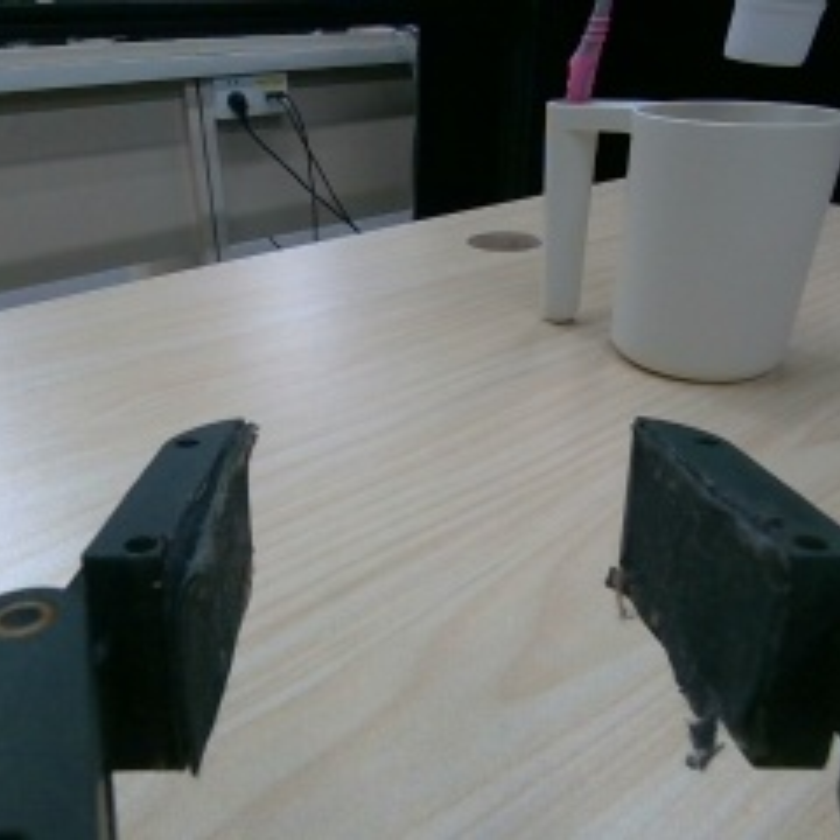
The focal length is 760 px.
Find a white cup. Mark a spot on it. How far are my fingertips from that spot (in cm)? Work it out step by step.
Where the fingertips would meet: at (442, 471), depth ~ 11.4 cm
White cup: at (736, 162), depth ~ 25.6 cm
Ahead = object depth - fingertip depth = 25.6 - 11.4 = 14.2 cm
Right of the fingertips ~ 11.2 cm
Down from the fingertips ~ -9.5 cm
Total distance = sqrt(ahead**2 + right**2 + down**2) = sqrt(14.2**2 + 11.2**2 + (-9.5)**2) = 20.4 cm
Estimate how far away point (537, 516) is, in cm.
22.9
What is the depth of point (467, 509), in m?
0.232
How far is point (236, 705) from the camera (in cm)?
17.0
